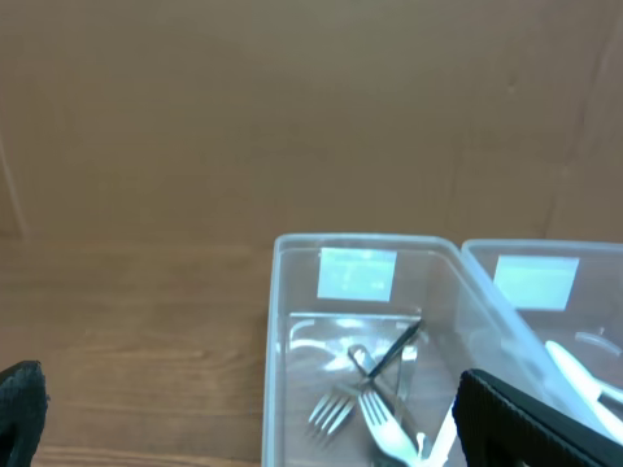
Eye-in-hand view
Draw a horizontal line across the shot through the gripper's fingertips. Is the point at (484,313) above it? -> Yes
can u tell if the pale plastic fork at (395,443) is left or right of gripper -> Right
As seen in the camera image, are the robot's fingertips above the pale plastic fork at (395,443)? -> Yes
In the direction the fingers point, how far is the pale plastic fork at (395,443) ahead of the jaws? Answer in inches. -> ~5.6 in
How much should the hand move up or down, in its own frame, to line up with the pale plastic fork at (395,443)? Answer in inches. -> Down 8.1 in
